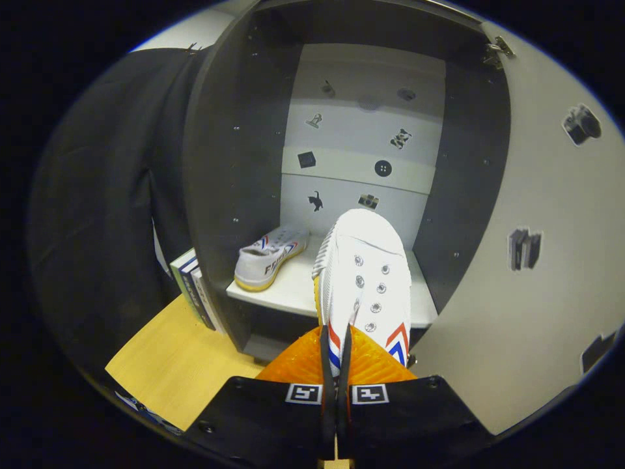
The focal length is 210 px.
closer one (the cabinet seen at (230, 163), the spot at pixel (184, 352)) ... the cabinet seen at (230, 163)
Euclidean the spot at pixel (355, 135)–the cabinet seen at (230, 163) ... 29.7 centimeters
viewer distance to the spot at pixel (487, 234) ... 18.2 centimeters
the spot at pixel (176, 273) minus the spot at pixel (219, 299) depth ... 16.6 centimeters
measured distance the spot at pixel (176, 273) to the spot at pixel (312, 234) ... 39.4 centimeters
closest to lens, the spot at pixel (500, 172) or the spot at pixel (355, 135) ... the spot at pixel (500, 172)
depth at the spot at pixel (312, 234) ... 55.9 centimeters
